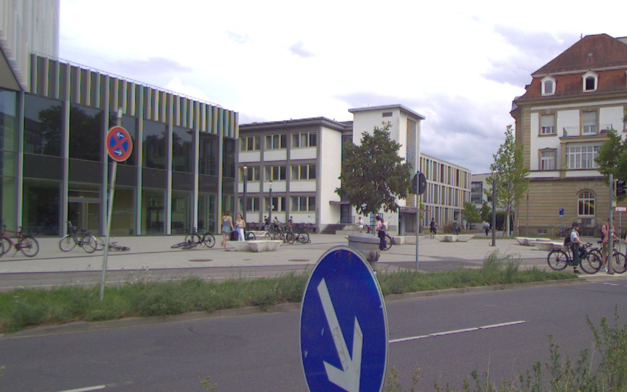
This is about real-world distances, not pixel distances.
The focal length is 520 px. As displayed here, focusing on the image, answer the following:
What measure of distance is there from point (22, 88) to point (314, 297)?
91.9ft

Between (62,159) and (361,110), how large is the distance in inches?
1184

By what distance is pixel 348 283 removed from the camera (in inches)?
430

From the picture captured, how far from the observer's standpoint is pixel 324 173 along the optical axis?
5425cm

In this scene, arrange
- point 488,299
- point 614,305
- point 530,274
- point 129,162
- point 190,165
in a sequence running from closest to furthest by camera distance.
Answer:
point 614,305 → point 488,299 → point 530,274 → point 129,162 → point 190,165

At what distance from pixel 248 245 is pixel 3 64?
14793mm

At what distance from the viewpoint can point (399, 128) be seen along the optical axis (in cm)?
5421

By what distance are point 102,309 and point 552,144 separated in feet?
182

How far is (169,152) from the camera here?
3954cm

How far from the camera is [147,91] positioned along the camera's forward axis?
38189 millimetres

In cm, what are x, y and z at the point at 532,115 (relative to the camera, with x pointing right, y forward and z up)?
(2497, 5626, 883)

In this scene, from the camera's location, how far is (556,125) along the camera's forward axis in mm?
54744

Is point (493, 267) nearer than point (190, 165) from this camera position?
Yes

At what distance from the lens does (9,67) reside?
91.5ft

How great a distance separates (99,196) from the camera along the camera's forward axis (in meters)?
35.4

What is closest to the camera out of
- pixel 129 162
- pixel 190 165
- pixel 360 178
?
pixel 360 178

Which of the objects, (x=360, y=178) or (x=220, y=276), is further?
(x=360, y=178)

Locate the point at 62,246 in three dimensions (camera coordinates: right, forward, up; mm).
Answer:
(-9910, 22407, -2004)

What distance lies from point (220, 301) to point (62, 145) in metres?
27.7

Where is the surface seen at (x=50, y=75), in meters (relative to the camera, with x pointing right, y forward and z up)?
(-15.05, 33.00, 6.69)

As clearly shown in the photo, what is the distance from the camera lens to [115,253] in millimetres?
18902

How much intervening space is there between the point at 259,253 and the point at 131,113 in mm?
21890
